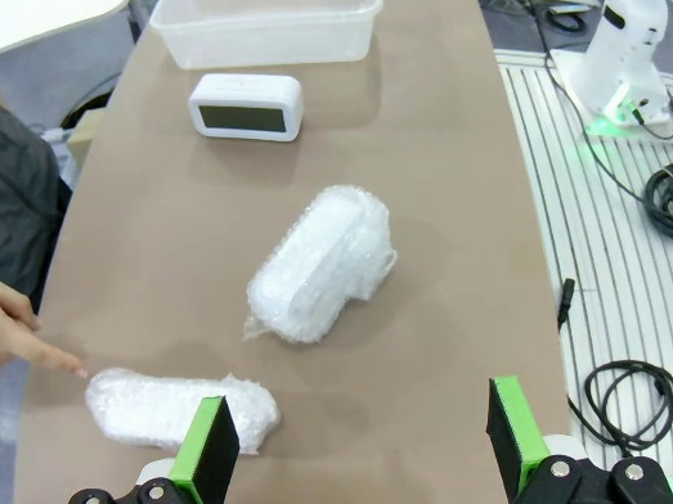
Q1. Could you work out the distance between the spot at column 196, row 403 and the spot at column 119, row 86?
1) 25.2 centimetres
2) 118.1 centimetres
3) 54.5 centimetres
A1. 3

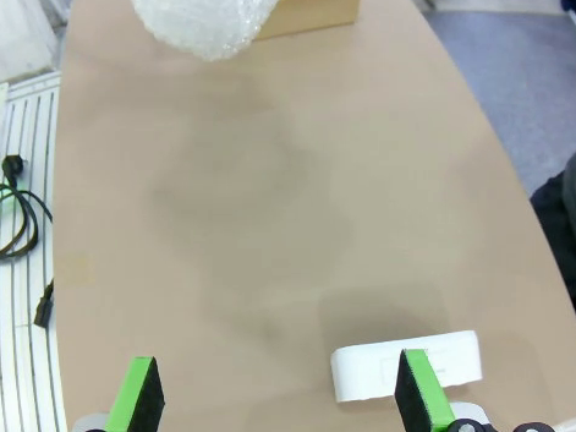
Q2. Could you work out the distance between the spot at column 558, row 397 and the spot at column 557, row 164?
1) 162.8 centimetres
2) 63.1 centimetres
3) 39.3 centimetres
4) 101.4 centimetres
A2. 1

